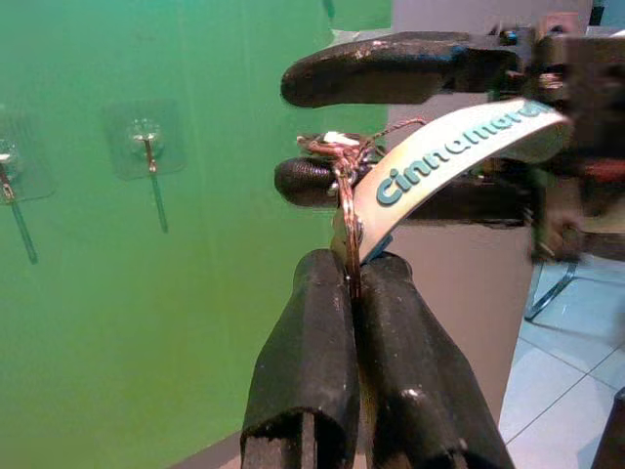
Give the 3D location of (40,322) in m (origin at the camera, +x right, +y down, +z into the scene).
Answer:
(-0.219, 0.069, 0.310)

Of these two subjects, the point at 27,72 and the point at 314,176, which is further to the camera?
the point at 27,72

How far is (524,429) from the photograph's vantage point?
1.019m

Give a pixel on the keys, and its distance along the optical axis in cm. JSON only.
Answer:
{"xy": [344, 191], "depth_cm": 9.2}

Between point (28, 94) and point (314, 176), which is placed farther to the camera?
point (28, 94)

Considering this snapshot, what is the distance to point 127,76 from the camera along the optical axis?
0.942 feet

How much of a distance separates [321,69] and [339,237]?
6.0 centimetres

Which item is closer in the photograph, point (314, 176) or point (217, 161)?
point (314, 176)

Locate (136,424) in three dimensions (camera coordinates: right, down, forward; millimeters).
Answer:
(-178, 186, 386)

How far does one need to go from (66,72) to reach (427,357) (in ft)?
1.014

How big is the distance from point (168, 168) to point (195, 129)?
3.9 cm

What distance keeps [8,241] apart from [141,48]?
170 mm

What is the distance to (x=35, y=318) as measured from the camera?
0.306m

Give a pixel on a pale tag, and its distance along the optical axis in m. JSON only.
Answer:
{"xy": [454, 147], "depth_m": 0.083}

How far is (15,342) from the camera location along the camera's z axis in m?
0.305

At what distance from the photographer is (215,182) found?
35.0 centimetres

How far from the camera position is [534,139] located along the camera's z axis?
0.317ft

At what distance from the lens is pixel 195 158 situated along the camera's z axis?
334mm

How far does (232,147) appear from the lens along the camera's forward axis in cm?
34.8
